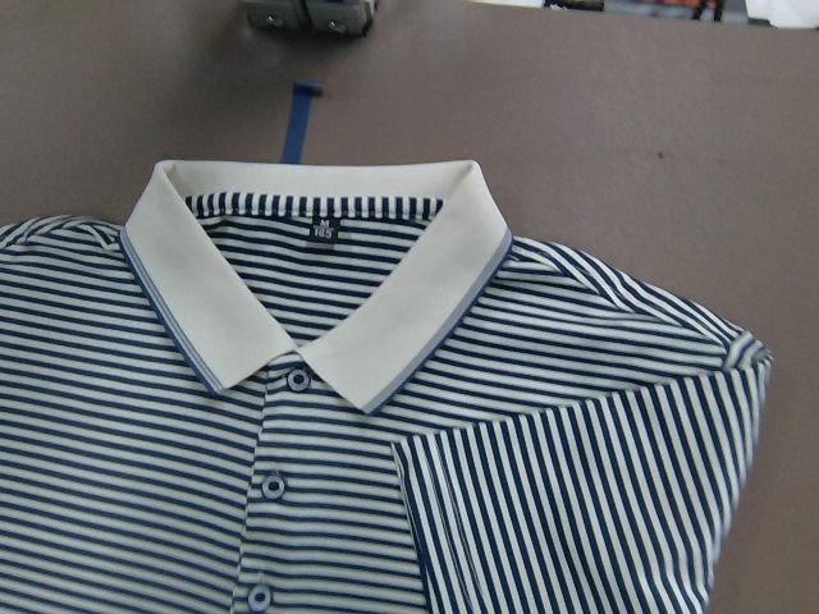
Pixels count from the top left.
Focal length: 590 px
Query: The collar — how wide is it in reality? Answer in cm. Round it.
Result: 10cm
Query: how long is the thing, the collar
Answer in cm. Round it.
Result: 16cm
